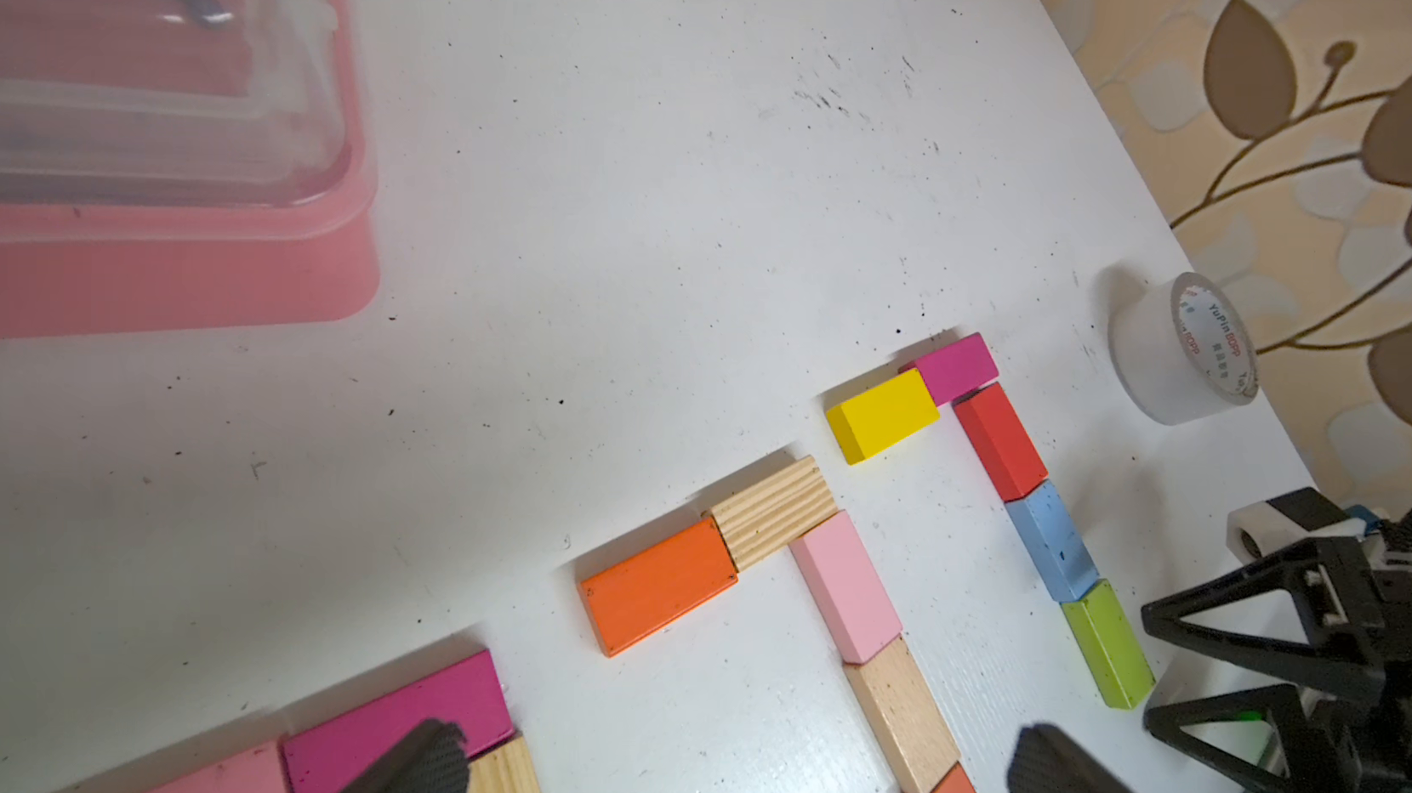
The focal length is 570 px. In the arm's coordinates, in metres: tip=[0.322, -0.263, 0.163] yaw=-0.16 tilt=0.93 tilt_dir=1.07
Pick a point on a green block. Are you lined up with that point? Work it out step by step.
Green block: at (1098, 623)
Where the gripper would land, going straight down: (585, 709)
Offset right in the image ≈ 0.281 m
Offset up in the image ≈ 0.036 m
Image right, in the arm's axes = (cos(yaw), sin(yaw)) = (cos(-0.16), sin(-0.16)) = (0.987, -0.159)
Image up, in the arm's axes = (-sin(yaw), cos(yaw)) = (0.159, 0.987)
Move = offset right * image right + offset up * image up = 0.281 * (0.987, -0.159) + 0.036 * (0.159, 0.987) = (0.283, -0.009) m
Goal = tip + move = (0.322, -0.263) + (0.283, -0.009) = (0.605, -0.272) m
Distance to move = sqrt(0.283^2 + (-0.009)^2) = 0.283 m
Lined up (within 0.02 m)? 0.283 >= 0.02, so no
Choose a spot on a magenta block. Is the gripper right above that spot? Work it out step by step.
Magenta block: at (458, 697)
Where the gripper would land, going straight down: (585, 709)
Offset right in the image ≈ -0.045 m
Offset up in the image ≈ 0.005 m
Image right, in the arm's axes = (cos(yaw), sin(yaw)) = (cos(-0.16), sin(-0.16)) = (0.987, -0.159)
Image up, in the arm's axes = (-sin(yaw), cos(yaw)) = (0.159, 0.987)
Move = offset right * image right + offset up * image up = -0.045 * (0.987, -0.159) + 0.005 * (0.159, 0.987) = (-0.044, 0.012) m
Goal = tip + move = (0.322, -0.263) + (-0.044, 0.012) = (0.278, -0.251) m
Distance to move = sqrt((-0.044)^2 + 0.012^2) = 0.046 m
Lined up (within 0.02 m)? 0.046 >= 0.02, so no
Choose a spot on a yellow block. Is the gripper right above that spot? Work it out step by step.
Yellow block: at (894, 410)
Where the gripper would land, going straight down: (585, 709)
Offset right in the image ≈ 0.144 m
Offset up in the image ≈ 0.133 m
Image right, in the arm's axes = (cos(yaw), sin(yaw)) = (cos(-0.16), sin(-0.16)) = (0.987, -0.159)
Image up, in the arm's axes = (-sin(yaw), cos(yaw)) = (0.159, 0.987)
Move = offset right * image right + offset up * image up = 0.144 * (0.987, -0.159) + 0.133 * (0.159, 0.987) = (0.163, 0.108) m
Goal = tip + move = (0.322, -0.263) + (0.163, 0.108) = (0.485, -0.155) m
Distance to move = sqrt(0.163^2 + 0.108^2) = 0.196 m
Lined up (within 0.02 m)? 0.196 >= 0.02, so no
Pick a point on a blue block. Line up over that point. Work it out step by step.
Blue block: at (1042, 517)
Where the gripper would land, going straight down: (585, 709)
Offset right in the image ≈ 0.247 m
Offset up in the image ≈ 0.090 m
Image right, in the arm's axes = (cos(yaw), sin(yaw)) = (cos(-0.16), sin(-0.16)) = (0.987, -0.159)
Image up, in the arm's axes = (-sin(yaw), cos(yaw)) = (0.159, 0.987)
Move = offset right * image right + offset up * image up = 0.247 * (0.987, -0.159) + 0.090 * (0.159, 0.987) = (0.258, 0.050) m
Goal = tip + move = (0.322, -0.263) + (0.258, 0.050) = (0.580, -0.213) m
Distance to move = sqrt(0.258^2 + 0.050^2) = 0.263 m
Lined up before moving (within 0.02 m)? 0.263 >= 0.02, so no
